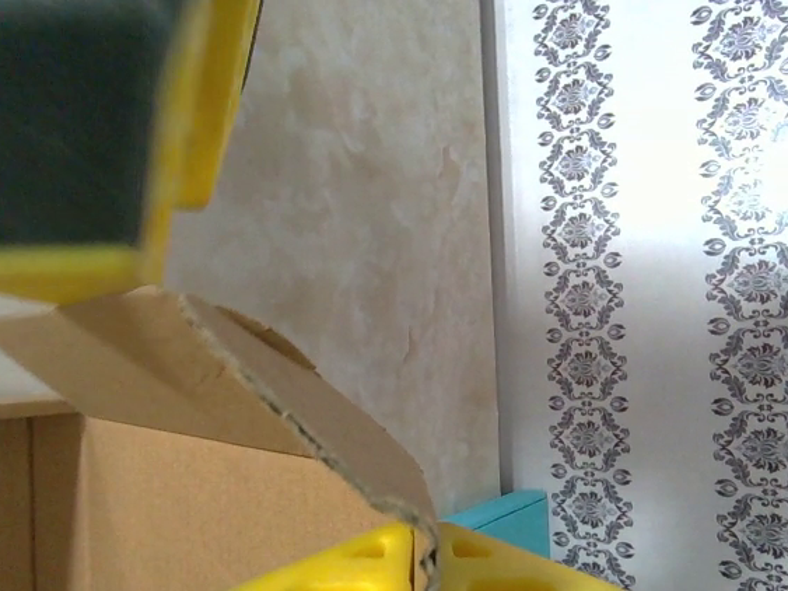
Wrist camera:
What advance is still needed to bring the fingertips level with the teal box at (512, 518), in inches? 10.7
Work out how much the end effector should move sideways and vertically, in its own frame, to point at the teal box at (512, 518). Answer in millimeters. right: 77, then down: 252
